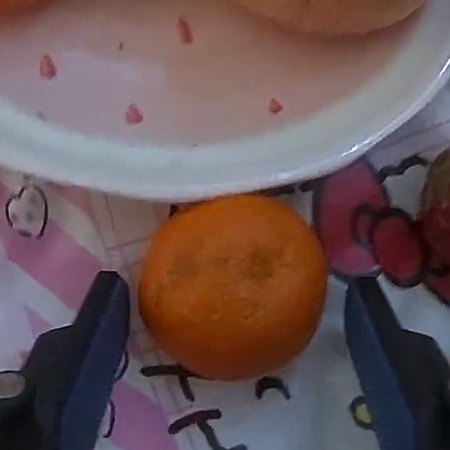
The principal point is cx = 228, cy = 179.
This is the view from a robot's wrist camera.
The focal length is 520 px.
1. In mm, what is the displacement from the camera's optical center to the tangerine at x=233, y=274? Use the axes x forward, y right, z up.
(102, 0, -24)
